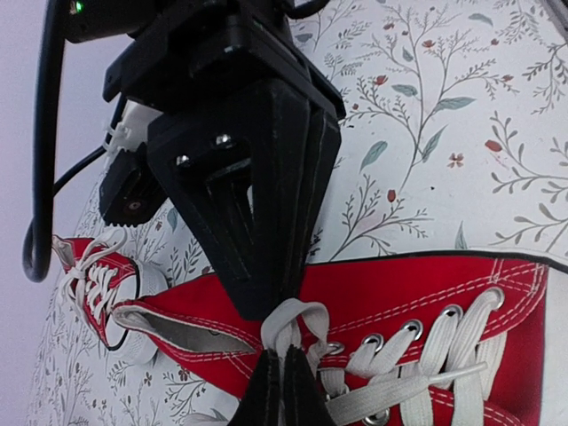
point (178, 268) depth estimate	10 inches
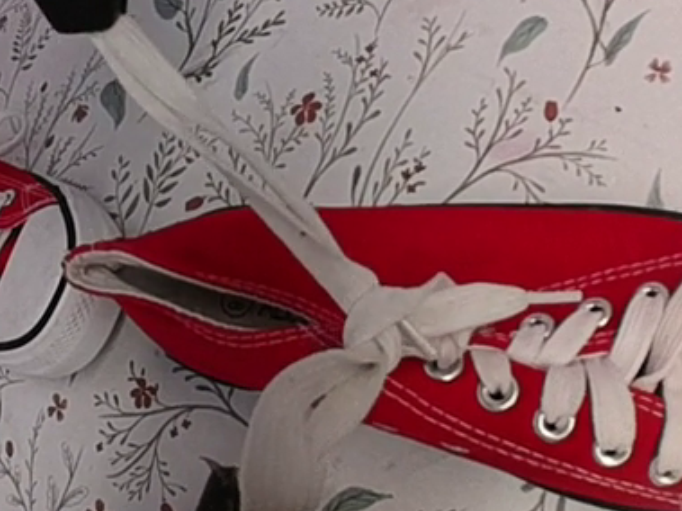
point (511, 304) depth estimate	6 inches
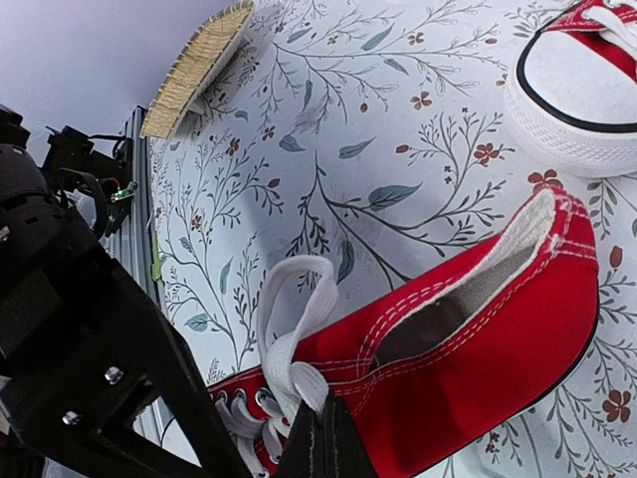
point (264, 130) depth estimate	11 inches
